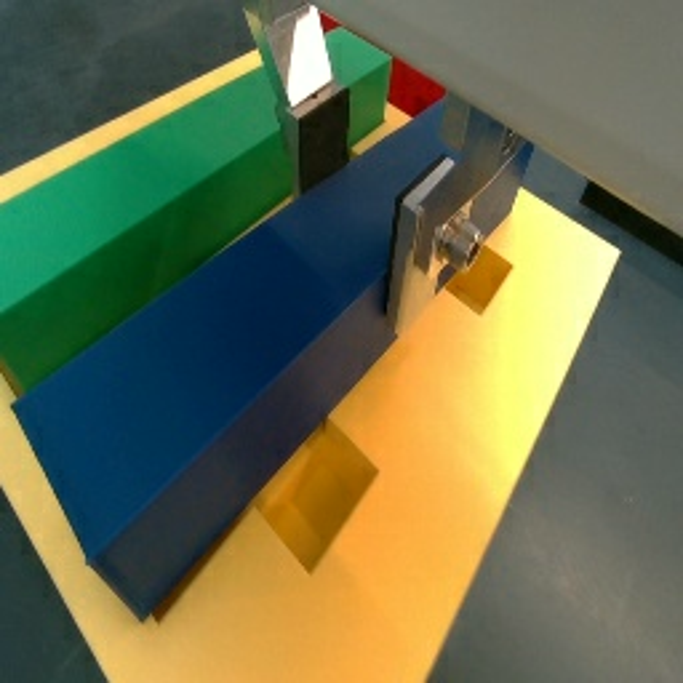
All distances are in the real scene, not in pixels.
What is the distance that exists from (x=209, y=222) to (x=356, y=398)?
7.9cm

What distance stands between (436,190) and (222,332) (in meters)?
0.06

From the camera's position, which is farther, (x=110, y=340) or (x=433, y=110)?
(x=433, y=110)

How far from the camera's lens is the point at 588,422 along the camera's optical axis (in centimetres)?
21.4

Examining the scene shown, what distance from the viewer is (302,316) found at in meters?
0.11

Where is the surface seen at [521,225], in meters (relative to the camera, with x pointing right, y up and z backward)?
(0.091, 0.043, -0.201)

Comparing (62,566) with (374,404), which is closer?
(62,566)

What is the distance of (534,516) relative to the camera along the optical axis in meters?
0.19

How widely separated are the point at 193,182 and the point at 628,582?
0.709 feet

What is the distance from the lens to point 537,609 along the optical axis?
169mm

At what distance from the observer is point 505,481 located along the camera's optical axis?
0.14 metres

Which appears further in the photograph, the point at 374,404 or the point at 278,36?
the point at 374,404

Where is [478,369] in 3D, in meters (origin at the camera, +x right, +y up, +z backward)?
(0.055, -0.007, -0.157)

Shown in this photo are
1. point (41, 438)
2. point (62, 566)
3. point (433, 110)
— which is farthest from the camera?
point (433, 110)

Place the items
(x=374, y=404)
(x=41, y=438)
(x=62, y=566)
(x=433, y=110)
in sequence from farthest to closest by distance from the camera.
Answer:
(x=433, y=110) → (x=374, y=404) → (x=62, y=566) → (x=41, y=438)

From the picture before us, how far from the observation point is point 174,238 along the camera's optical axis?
15.6 centimetres

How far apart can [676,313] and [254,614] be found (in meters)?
0.29

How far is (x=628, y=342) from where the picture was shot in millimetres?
244

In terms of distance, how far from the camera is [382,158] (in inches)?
6.04

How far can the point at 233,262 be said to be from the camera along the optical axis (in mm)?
121

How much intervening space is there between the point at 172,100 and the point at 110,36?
0.366ft

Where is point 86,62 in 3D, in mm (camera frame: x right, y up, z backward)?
(-170, 145, -284)
